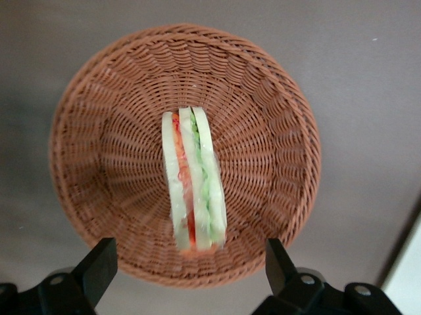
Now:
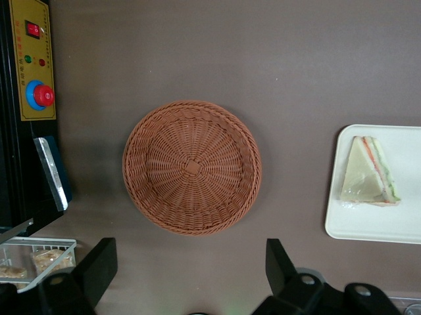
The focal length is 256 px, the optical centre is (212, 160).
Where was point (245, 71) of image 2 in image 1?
[323, 10]
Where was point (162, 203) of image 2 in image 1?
[116, 215]
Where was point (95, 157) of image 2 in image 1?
[7, 106]
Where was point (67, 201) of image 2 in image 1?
out of view
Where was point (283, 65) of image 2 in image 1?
[397, 14]
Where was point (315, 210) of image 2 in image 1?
[367, 276]
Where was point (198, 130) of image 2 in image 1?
[213, 99]
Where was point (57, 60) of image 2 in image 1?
out of view
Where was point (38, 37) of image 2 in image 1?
out of view
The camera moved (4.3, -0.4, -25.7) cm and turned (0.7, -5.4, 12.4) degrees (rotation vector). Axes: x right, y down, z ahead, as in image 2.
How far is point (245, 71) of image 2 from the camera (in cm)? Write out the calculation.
In image 1: (323, 10)
Lens distortion: small
Corrected for the turn = (323, 10) rotated by (-0.7, 5.4, -12.4) degrees = (315, -15)
Disparity in y = -15 - 71 = -86 px
Pixels from centre = -15 - 160 = -175 px
Depth = (focal length · move down - pixels from centre · move ahead) / disparity = (256 · (-0.4) - (-175) · (-25.7)) / (-86) = (-102.4 - 4497.5) / (-86) = -4599.9 / (-86) = 53.5 cm
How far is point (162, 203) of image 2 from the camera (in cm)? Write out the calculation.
In image 1: (116, 215)
Lens distortion: small
Corrected for the turn = (116, 215) rotated by (-0.7, 5.4, -12.4) degrees = (156, 233)
Disparity in y = 233 - 203 = 30 px
Pixels from centre = 233 - 160 = 73 px
Depth = (focal length · move down - pixels from centre · move ahead) / disparity = (256 · (-0.4) - 73 · (-25.7)) / 30 = (-102.4 - (-1876.1)) / 30 = 1773.7 / 30 = 59.1 cm
